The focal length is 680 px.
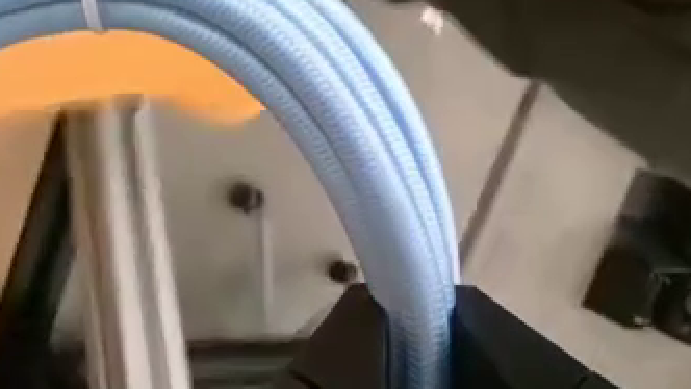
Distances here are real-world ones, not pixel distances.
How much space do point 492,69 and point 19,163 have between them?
1672 millimetres

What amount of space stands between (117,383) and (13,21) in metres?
0.116

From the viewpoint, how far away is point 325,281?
1.578 m

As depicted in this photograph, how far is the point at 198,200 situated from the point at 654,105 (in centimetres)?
82.0

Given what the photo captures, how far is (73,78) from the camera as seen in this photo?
0.523 feet

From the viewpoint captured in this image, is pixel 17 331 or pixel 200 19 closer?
pixel 200 19

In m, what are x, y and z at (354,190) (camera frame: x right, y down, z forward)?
(0.001, -0.001, 0.091)

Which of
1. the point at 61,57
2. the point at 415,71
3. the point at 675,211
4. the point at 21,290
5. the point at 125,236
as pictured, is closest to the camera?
the point at 61,57

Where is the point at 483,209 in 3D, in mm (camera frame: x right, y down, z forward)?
(397, 41, 1936)

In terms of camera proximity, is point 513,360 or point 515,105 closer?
point 513,360

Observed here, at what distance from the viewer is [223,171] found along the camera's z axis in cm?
128.7

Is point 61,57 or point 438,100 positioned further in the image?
point 438,100

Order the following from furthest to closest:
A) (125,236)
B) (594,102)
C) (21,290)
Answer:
(594,102)
(21,290)
(125,236)

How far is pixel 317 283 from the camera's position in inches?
61.56

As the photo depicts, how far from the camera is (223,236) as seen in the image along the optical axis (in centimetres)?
133.7

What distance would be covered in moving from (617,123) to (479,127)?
101.8 centimetres

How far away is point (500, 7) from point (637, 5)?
0.203 m

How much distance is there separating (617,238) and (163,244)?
261.4 centimetres

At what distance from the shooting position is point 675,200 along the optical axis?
105.21 inches

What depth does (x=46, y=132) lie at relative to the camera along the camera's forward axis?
212mm

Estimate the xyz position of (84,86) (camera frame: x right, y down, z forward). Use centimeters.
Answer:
(-6.2, -2.6, 16.0)

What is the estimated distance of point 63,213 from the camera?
8.72 inches

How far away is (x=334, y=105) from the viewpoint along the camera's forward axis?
0.088 metres
